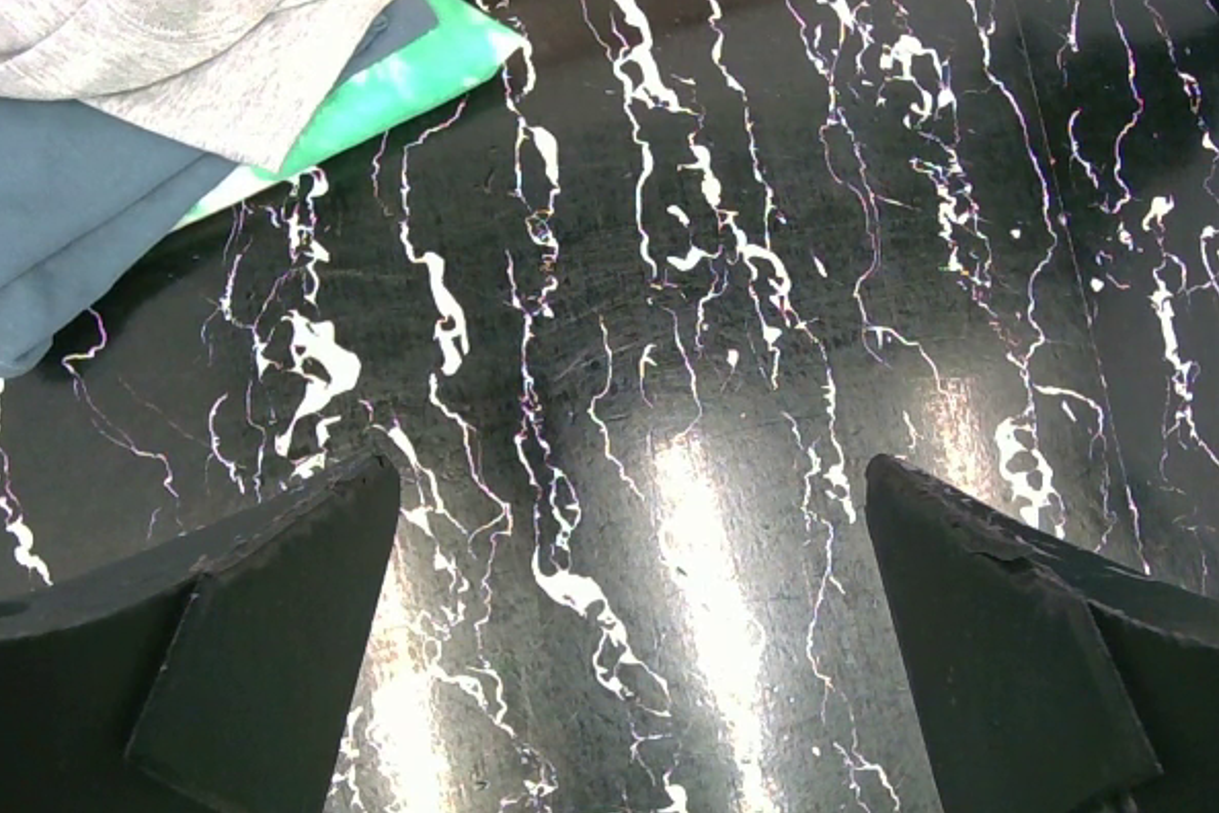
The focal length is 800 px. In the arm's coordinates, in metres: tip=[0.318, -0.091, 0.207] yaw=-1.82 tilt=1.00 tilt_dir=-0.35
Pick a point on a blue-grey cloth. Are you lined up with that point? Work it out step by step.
Blue-grey cloth: pixel (91, 187)
Where the gripper would land if it went straight down: (565, 468)
Offset right in the picture ~ -0.175 m
Offset up in the picture ~ 0.097 m
Picture right, in the arm's axes = (cos(yaw), sin(yaw)) = (cos(-1.82), sin(-1.82)) = (-0.247, -0.969)
Picture up, in the arm's axes = (-sin(yaw), cos(yaw)) = (0.969, -0.247)
Move = offset right * picture right + offset up * picture up = -0.175 * (-0.247, -0.969) + 0.097 * (0.969, -0.247) = (0.137, 0.146) m
Target = tip + move = (0.318, -0.091) + (0.137, 0.146) = (0.455, 0.055) m
Length of the move = sqrt(0.137**2 + 0.146**2) = 0.200 m
Lined up (within 0.02 m)? 0.200 >= 0.02, so no
